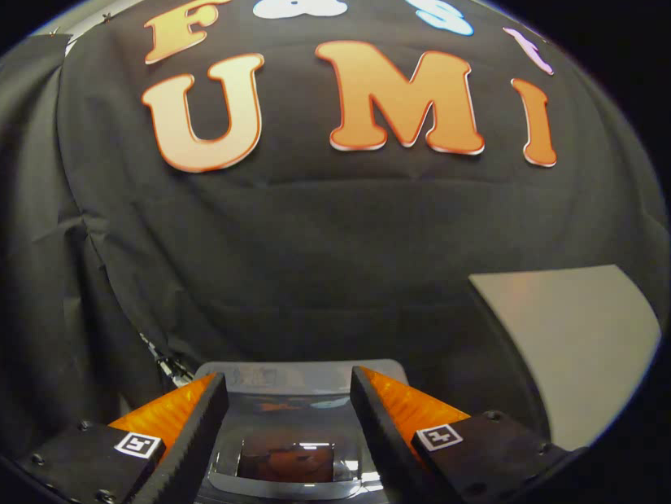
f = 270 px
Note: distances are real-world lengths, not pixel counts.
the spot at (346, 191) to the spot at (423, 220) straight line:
18.8 centimeters
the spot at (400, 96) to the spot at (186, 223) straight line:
62.4 centimeters
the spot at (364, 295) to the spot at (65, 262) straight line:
80.8 centimeters
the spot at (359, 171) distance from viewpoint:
55.3 centimeters
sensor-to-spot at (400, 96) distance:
48.2 centimeters
